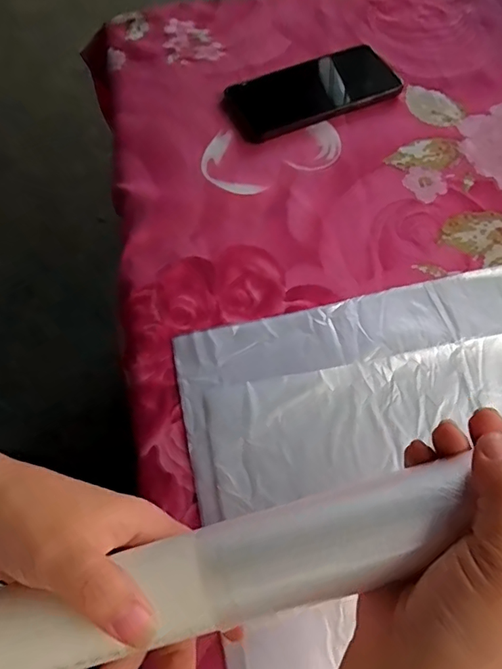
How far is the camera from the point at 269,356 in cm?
35.3

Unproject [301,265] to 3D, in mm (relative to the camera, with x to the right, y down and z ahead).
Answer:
(41, -55, 392)

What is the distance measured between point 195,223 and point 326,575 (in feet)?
0.974

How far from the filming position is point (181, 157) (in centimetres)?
44.3

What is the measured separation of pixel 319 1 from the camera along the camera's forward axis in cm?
53.5

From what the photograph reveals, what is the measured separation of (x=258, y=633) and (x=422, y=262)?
0.286 meters

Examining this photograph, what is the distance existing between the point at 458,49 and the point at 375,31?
0.286 ft

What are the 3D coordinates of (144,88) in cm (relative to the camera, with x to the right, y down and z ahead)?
(-10.2, -23.7, 47.3)

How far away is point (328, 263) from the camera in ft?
1.280

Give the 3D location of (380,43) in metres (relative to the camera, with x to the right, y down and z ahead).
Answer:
(0.133, -0.300, 0.506)

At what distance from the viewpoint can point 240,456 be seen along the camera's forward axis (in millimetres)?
323

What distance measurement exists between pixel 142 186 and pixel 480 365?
310 millimetres

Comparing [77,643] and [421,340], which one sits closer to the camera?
[77,643]

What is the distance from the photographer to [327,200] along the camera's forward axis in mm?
418

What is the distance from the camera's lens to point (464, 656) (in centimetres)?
16.6

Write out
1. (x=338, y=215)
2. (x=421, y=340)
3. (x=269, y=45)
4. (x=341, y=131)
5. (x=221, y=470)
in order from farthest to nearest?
(x=269, y=45) > (x=341, y=131) > (x=338, y=215) > (x=421, y=340) > (x=221, y=470)

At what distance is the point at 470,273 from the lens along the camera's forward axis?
0.385 m

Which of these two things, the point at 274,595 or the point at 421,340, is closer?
the point at 274,595

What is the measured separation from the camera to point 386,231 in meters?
0.404

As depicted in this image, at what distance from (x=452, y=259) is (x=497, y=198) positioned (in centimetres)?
7.9

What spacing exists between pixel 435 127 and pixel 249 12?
0.796ft

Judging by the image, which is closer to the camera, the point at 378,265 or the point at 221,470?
the point at 221,470

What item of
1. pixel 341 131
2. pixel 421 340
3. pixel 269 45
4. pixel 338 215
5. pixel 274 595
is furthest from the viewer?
pixel 269 45
